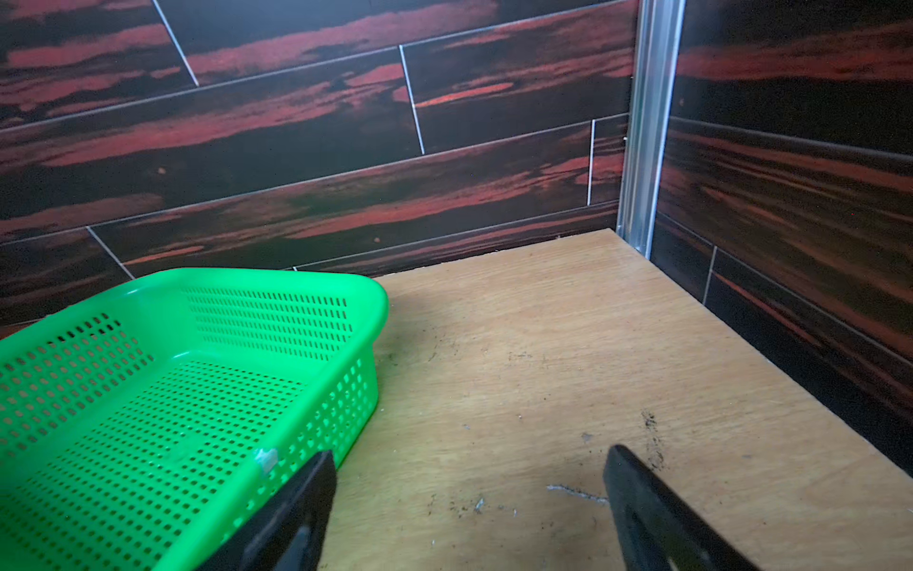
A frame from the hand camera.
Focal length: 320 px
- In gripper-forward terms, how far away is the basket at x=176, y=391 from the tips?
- 19 cm
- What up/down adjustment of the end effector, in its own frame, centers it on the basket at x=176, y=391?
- 16 cm down
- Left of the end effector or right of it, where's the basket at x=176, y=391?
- Left
